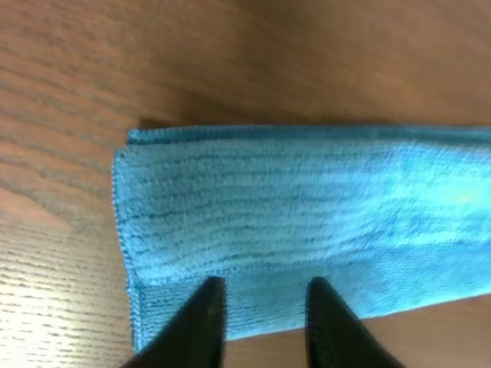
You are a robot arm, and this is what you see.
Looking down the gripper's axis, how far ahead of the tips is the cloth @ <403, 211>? Roughly 5.0 in ahead of the tips.
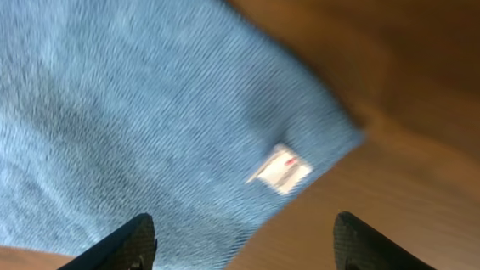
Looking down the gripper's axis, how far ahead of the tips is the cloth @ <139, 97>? Roughly 2.7 in ahead of the tips.
